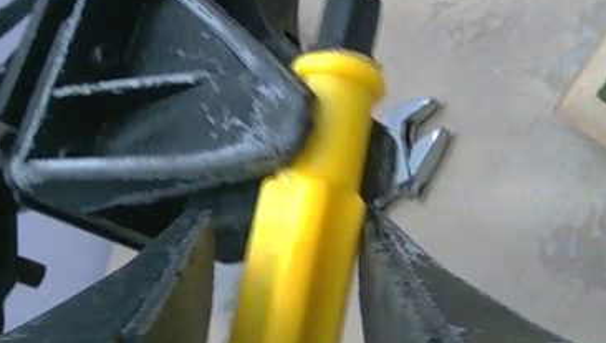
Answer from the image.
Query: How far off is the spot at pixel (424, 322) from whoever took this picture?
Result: 8.8 centimetres
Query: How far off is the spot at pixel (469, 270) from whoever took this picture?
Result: 34.4 centimetres
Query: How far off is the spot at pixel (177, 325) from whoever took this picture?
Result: 8.9 centimetres
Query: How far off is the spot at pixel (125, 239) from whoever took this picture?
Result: 19.9 centimetres
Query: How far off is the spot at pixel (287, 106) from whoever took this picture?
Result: 13.1 centimetres
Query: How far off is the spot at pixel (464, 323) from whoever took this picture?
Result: 8.8 centimetres
